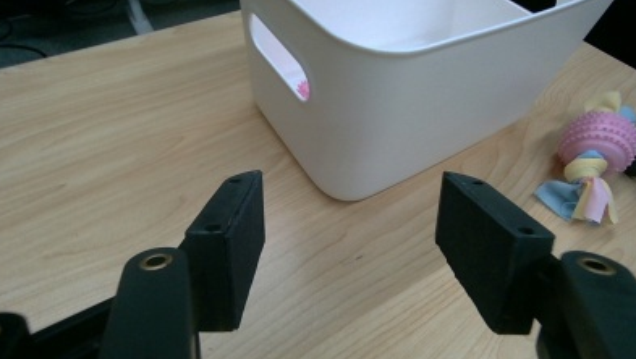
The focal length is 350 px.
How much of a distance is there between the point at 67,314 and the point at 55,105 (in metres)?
0.203

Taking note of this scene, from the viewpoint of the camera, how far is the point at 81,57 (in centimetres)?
36.3

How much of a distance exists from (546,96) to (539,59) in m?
0.181

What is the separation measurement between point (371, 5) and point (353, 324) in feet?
1.003

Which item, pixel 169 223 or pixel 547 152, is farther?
pixel 547 152

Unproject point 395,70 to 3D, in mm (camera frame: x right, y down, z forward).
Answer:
(38, -53, 171)

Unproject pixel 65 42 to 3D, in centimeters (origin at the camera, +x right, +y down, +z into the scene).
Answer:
(-101.8, -55.2, 138.9)

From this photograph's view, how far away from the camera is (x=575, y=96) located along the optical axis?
40.3cm

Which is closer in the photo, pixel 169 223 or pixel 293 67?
pixel 169 223

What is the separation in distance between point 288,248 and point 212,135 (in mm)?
131

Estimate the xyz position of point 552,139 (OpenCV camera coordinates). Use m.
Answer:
(0.239, -0.040, 0.356)

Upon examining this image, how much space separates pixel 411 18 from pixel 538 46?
0.199 metres

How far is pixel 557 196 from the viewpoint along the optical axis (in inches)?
12.14

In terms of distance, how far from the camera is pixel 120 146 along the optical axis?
0.983 ft

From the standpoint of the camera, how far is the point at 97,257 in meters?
0.241

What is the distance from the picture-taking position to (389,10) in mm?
377

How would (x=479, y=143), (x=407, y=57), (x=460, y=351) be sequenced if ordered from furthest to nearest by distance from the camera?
(x=479, y=143)
(x=460, y=351)
(x=407, y=57)

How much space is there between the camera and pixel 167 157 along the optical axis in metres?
0.297

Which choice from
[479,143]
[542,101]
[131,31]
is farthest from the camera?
[131,31]

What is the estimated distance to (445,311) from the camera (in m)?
0.243

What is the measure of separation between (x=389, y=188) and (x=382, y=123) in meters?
0.108

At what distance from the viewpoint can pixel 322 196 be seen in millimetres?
290

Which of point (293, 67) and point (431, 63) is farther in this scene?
point (293, 67)
